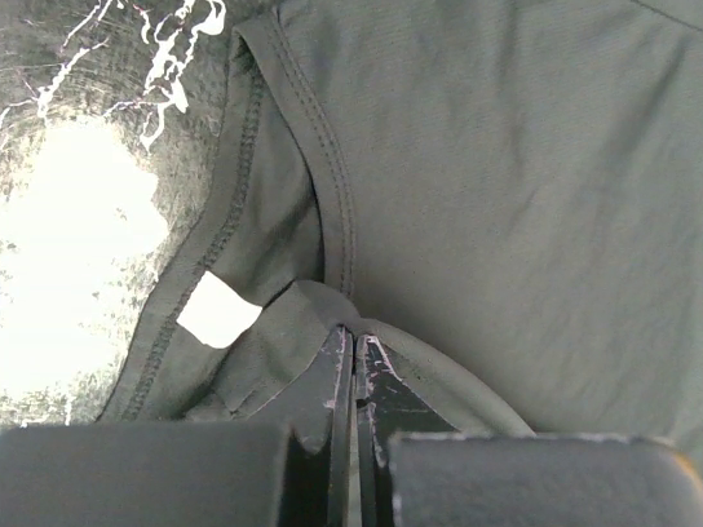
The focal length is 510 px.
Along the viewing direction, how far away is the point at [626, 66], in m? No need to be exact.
Approximately 0.22 meters
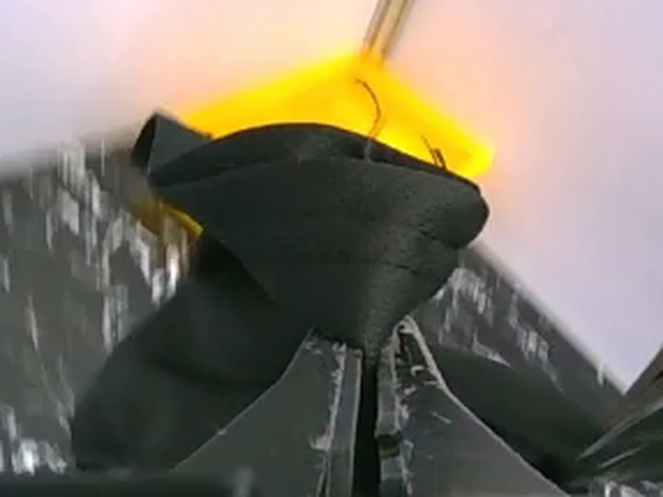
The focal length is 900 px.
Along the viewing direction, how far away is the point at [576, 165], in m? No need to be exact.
Approximately 1.04 meters
